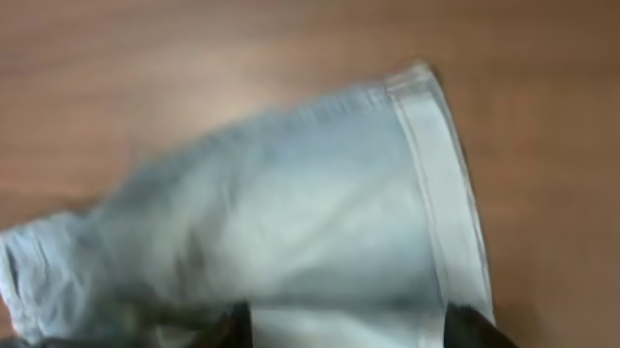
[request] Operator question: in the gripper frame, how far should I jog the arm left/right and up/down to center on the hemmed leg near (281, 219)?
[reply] The gripper should go 6.9 centimeters left and 13.2 centimeters down.
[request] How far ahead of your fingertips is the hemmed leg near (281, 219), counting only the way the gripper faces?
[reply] Estimated 25.5 centimeters.
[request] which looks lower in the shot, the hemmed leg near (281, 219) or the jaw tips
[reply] In the shot, the jaw tips appear lower than the hemmed leg near (281, 219).
